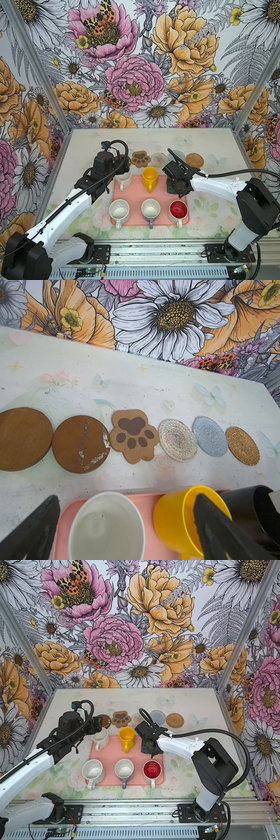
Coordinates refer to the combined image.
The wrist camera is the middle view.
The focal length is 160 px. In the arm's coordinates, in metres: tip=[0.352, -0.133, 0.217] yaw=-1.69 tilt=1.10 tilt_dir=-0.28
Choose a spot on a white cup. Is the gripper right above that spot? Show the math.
White cup: at (107, 525)
Where the gripper would land: (89, 523)
Offset right in the image ≈ 0.029 m
Offset up in the image ≈ -0.003 m
Image right, in the arm's axes = (cos(yaw), sin(yaw)) = (cos(-1.69), sin(-1.69)) = (-0.119, -0.993)
Image up, in the arm's axes = (-sin(yaw), cos(yaw)) = (0.993, -0.119)
Move = offset right × image right + offset up × image up = 0.029 × (-0.119, -0.993) + (-0.003) × (0.993, -0.119) = (-0.006, -0.028) m
Target = tip + move = (0.352, -0.133) + (-0.006, -0.028) = (0.346, -0.161) m
Length of the move = √((-0.006)² + (-0.028)²) = 0.029 m
Lined up (within 0.02 m)? 0.029 ≥ 0.02, so no
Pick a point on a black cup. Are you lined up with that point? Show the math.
Black cup: at (243, 510)
Where the gripper would land: (89, 523)
Offset right in the image ≈ 0.233 m
Offset up in the image ≈ 0.013 m
Image right, in the arm's axes = (cos(yaw), sin(yaw)) = (cos(-1.69), sin(-1.69)) = (-0.119, -0.993)
Image up, in the arm's axes = (-sin(yaw), cos(yaw)) = (0.993, -0.119)
Move = offset right × image right + offset up × image up = 0.233 × (-0.119, -0.993) + 0.013 × (0.993, -0.119) = (-0.015, -0.233) m
Target = tip + move = (0.352, -0.133) + (-0.015, -0.233) = (0.337, -0.366) m
Length of the move = √((-0.015)² + (-0.233)²) = 0.233 m
Lined up (within 0.02 m)? 0.233 ≥ 0.02, so no
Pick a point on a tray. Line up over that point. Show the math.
Tray: at (63, 522)
Where the gripper would land: (89, 523)
Offset right in the image ≈ -0.039 m
Offset up in the image ≈ 0.001 m
Image right, in the arm's axes = (cos(yaw), sin(yaw)) = (cos(-1.69), sin(-1.69)) = (-0.119, -0.993)
Image up, in the arm's axes = (-sin(yaw), cos(yaw)) = (0.993, -0.119)
Move = offset right × image right + offset up × image up = -0.039 × (-0.119, -0.993) + 0.001 × (0.993, -0.119) = (0.006, 0.039) m
Target = tip + move = (0.352, -0.133) + (0.006, 0.039) = (0.358, -0.094) m
Length of the move = √(0.006² + 0.039²) = 0.039 m
Lined up before moving (within 0.02 m)? 0.039 ≥ 0.02, so no
